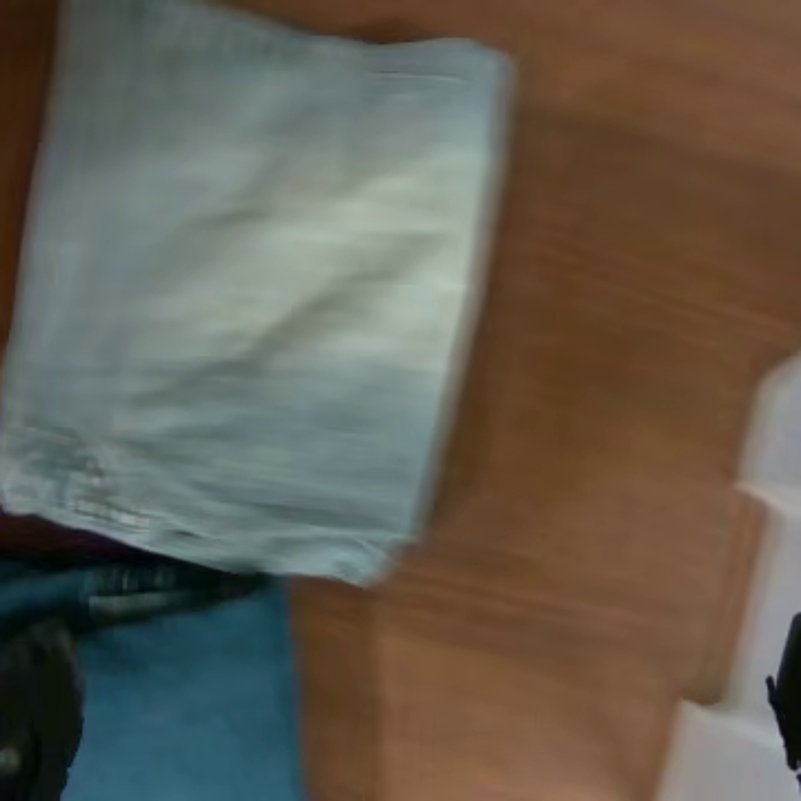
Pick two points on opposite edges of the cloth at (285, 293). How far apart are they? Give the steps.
Actual size ≈ 19.1 cm
Opposite edges: (26, 248), (466, 326)
Size in the image = sqrt((466 - 26)^2 + (326 - 248)^2) = 447 px
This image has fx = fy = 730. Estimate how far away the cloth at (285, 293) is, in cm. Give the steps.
Distance from the camera = focal length * actual size / size in the image = 730 * 19.1 / 447 = 31.2 cm
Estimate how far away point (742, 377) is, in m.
0.358
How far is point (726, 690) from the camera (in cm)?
33.3
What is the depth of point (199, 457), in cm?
28.9
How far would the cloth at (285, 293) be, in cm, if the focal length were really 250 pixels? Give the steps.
Distance from the camera = focal length * actual size / size in the image = 250 * 19.1 / 447 = 10.7 cm
